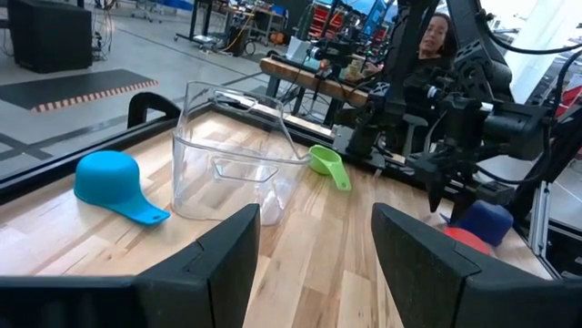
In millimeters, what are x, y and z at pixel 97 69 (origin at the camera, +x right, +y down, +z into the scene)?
(-2138, -1057, 3196)

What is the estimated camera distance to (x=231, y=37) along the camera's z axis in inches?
216.47

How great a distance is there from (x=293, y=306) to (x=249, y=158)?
0.164m

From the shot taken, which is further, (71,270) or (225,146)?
(225,146)

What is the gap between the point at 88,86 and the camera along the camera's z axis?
2.746 meters

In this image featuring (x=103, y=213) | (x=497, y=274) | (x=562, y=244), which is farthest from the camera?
(x=562, y=244)

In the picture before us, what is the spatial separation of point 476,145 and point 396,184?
0.692 feet

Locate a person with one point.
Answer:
(435, 36)

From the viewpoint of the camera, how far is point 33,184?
328mm

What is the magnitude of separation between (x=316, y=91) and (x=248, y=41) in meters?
4.308

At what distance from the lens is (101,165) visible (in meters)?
0.345

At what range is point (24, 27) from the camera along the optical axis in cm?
252.5

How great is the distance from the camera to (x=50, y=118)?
2079mm

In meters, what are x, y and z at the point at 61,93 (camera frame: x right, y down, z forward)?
(-1.953, -0.614, 2.457)

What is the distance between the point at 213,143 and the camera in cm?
56.7

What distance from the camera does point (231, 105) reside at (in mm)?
731

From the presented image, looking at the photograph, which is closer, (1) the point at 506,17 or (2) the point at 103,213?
(2) the point at 103,213

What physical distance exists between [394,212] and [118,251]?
0.982 feet
